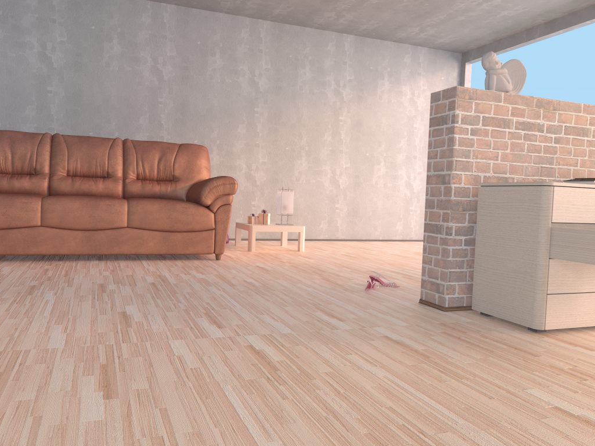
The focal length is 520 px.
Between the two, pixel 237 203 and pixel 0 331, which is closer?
pixel 0 331

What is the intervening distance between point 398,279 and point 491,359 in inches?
65.6

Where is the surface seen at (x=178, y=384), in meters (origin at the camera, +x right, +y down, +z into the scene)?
(-0.32, 0.43, 1.38)

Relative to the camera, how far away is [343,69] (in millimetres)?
6180

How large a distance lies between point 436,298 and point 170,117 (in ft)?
12.8

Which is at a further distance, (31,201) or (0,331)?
(31,201)

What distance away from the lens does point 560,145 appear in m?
2.66

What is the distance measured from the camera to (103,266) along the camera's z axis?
137 inches

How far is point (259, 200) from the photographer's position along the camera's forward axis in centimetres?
590

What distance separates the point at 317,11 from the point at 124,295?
4049 mm

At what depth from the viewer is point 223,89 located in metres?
5.67

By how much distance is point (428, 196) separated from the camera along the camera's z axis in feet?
8.49

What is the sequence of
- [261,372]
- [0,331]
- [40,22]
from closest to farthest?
[261,372] < [0,331] < [40,22]

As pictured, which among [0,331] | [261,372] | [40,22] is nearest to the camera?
[261,372]

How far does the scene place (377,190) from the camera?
6.45 m

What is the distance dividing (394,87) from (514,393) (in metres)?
5.50

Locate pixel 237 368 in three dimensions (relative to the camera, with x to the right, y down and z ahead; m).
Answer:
(-0.18, 0.43, 1.53)

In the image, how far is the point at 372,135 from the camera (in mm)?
6373

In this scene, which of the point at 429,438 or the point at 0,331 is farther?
the point at 0,331

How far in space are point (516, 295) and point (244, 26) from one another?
457 centimetres

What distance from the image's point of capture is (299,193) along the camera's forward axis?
607 centimetres

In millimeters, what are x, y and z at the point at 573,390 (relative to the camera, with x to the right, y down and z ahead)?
(776, 472, 1457)

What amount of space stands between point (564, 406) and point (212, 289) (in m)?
1.85
